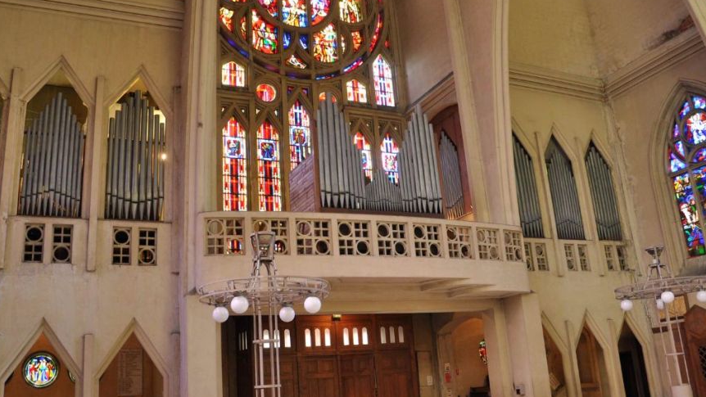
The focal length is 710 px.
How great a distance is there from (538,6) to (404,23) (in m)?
3.45

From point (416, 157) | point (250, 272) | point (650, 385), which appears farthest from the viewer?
point (650, 385)

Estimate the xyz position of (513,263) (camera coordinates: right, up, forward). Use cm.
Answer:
(307, -126, 1378)

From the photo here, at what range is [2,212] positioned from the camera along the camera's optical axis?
1148cm

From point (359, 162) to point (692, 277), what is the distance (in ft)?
19.2

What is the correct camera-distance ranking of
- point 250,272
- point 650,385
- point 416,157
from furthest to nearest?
point 650,385
point 416,157
point 250,272

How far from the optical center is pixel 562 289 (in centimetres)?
1596

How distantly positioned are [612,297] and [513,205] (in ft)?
13.5

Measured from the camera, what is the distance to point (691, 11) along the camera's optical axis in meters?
14.1

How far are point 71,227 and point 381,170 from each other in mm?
5673

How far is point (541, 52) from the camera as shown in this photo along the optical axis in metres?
17.8

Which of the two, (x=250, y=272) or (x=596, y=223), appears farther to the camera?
(x=596, y=223)

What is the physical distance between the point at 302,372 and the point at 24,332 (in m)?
6.39

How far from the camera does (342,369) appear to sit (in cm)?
1633

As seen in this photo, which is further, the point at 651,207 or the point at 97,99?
the point at 651,207

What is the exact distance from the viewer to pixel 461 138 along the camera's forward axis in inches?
650

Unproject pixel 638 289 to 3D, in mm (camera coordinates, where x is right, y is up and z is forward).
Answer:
(4557, -1450, 11541)

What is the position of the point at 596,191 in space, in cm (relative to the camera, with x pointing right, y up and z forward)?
(593, 16, 1751)

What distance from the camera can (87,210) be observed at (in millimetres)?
12214

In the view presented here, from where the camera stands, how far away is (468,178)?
15.6 meters

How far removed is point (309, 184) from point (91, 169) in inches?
155

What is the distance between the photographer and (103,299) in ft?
38.7

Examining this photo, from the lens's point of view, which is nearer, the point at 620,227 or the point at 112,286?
the point at 112,286
